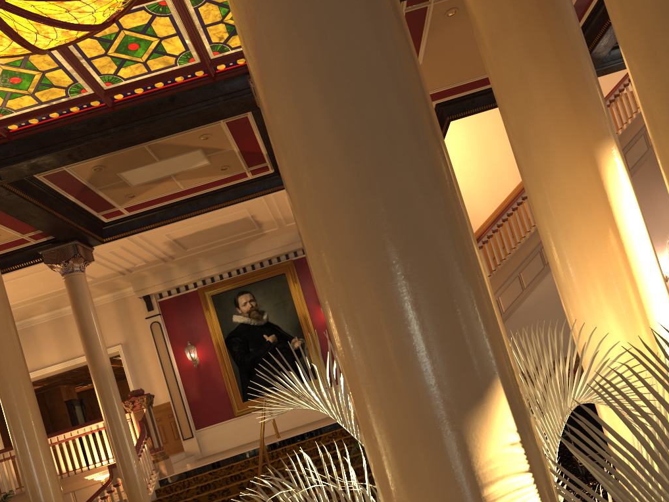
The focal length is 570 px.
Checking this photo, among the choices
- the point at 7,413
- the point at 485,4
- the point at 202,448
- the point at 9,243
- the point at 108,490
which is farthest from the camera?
the point at 202,448

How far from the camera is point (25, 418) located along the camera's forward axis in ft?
21.6

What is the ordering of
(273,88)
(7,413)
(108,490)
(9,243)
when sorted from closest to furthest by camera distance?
(273,88) → (7,413) → (108,490) → (9,243)

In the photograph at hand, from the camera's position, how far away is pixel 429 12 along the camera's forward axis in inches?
299

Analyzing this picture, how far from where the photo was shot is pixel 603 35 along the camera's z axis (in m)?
8.88

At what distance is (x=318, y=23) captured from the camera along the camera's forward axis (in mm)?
1166

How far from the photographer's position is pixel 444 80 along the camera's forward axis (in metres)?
9.44

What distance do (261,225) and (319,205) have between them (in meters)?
12.8

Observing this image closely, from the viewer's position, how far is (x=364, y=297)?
107 centimetres

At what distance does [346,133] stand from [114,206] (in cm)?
986

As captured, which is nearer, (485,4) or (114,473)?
(485,4)

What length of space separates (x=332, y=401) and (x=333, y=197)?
2.27 ft

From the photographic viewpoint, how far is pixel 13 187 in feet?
26.9

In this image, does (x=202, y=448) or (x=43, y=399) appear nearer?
(x=202, y=448)

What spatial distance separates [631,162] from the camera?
11.7 m

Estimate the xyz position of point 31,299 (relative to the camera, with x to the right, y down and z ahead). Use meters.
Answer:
(-7.02, 1.18, 13.95)

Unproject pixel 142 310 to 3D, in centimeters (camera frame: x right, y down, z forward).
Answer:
(-496, 159, 1528)

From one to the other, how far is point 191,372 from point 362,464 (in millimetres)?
6879

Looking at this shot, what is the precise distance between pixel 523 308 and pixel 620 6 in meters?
10.4

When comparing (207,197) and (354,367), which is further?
(207,197)

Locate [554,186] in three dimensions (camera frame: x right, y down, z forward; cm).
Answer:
(76, -22, 199)

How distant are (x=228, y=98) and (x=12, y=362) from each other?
4.01 metres

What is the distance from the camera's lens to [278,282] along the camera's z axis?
49.3 feet
